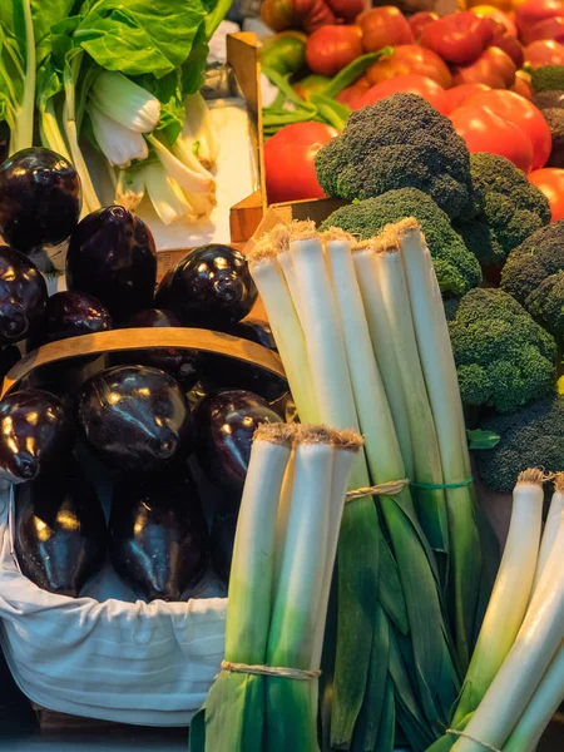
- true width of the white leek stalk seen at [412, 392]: 1.4 in
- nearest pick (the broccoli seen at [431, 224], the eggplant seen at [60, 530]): The eggplant
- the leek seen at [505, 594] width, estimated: 1.2 in
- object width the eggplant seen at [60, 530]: 3.2 in
